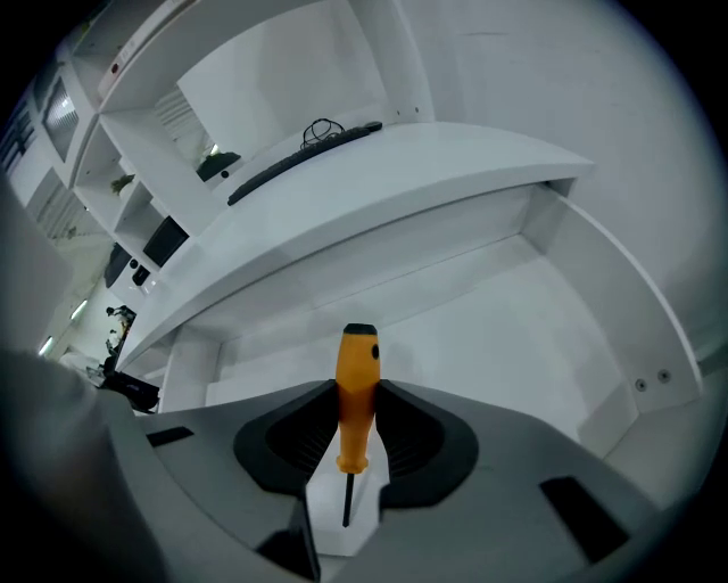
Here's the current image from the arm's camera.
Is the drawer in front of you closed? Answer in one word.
No
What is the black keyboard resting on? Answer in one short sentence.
The keyboard is on the white desk, above the open drawer.
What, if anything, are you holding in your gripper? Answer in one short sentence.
I am holding a screwdriver with an orange handle.
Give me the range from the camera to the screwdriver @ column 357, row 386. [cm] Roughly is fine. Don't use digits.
Nine centimetres.
